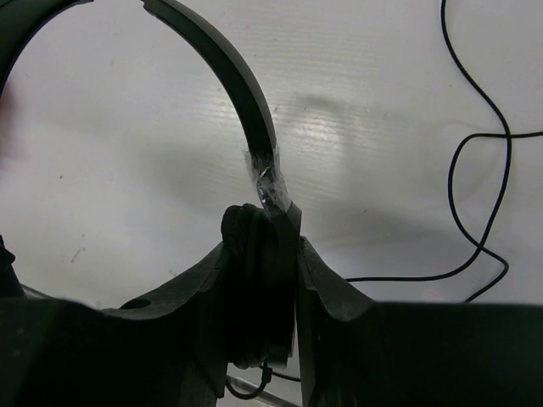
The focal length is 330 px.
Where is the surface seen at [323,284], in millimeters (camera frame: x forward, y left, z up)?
(90, -12, -23)

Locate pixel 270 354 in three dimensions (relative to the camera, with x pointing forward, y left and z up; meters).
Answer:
(0.123, 0.003, -0.057)

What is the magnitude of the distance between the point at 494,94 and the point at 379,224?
0.386 feet

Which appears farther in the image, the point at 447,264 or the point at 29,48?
the point at 29,48

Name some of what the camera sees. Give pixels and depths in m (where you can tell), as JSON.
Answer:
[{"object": "headband", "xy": [230, 76], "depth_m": 0.114}, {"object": "cable", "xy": [484, 170]}]

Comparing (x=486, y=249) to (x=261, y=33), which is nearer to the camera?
(x=486, y=249)

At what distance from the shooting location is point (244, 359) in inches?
4.74

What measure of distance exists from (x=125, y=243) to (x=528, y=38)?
375 millimetres

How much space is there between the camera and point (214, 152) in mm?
295

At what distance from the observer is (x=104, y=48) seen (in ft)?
1.047

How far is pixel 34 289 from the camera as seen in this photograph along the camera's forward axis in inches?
15.61

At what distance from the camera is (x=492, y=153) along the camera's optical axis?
22.7 centimetres

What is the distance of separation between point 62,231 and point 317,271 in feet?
1.217

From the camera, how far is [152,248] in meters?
0.331

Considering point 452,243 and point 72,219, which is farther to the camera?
point 72,219

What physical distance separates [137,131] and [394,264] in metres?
0.262

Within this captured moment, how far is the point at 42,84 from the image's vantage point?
1.151 ft

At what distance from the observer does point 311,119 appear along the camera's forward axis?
264 millimetres
